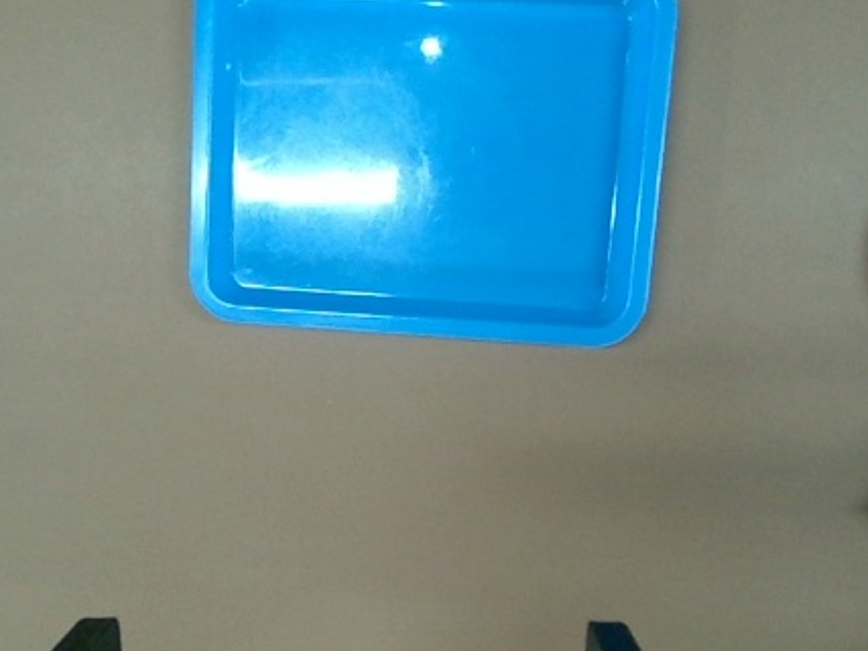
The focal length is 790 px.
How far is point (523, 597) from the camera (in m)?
0.628
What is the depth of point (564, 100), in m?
0.568
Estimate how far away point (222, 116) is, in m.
0.575
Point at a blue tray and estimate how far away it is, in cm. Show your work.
Position in the image: (427, 155)
Edges: (192, 132), (663, 154)
Apparent size = √((663 − 192)² + (154 − 132)²) = 472 px
Physical size ≈ 33.3 cm
Distance from the camera = focal length × physical size / apparent size = 790 × 33.3 / 472 = 55.7 cm
